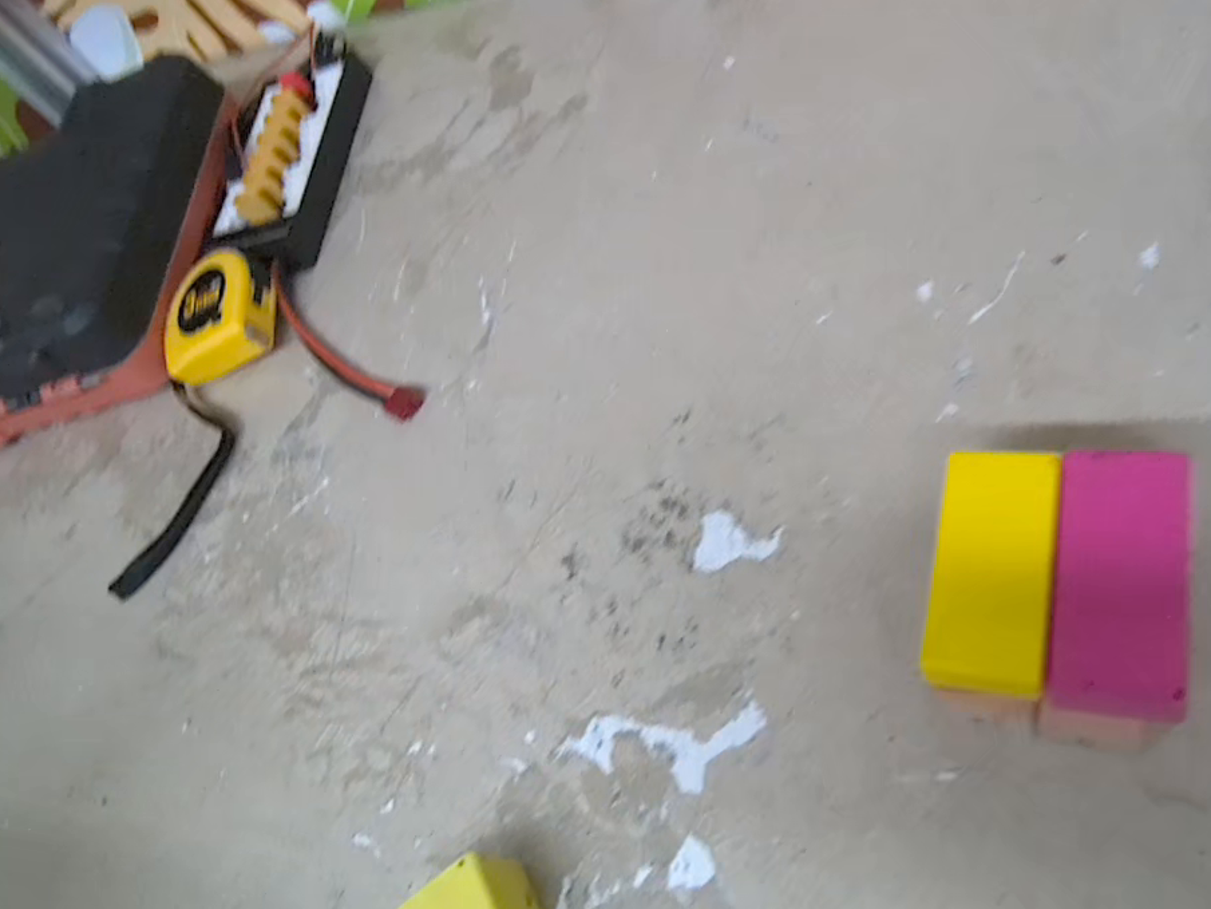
- Find the depth of the yellow brick at (1001, 489). (in mm) Answer in a sentence.
- I'd say 235 millimeters.
- Next: overall length of the pink brick at (1126, 494). (in mm) Answer in a sentence.
- That's around 61 millimeters.
- Need the yellow brick at (1001, 489)'s length. (in mm) Tell me briefly.
- Looks like 60 millimeters.
- How far off is the pink brick at (1126, 494) from whoever took this picture in mm? Tell me briefly.
- Looks like 222 millimeters.
- the yellow brick at (1001, 489), width
(in mm) Tell me briefly.
- 28 millimeters or so.
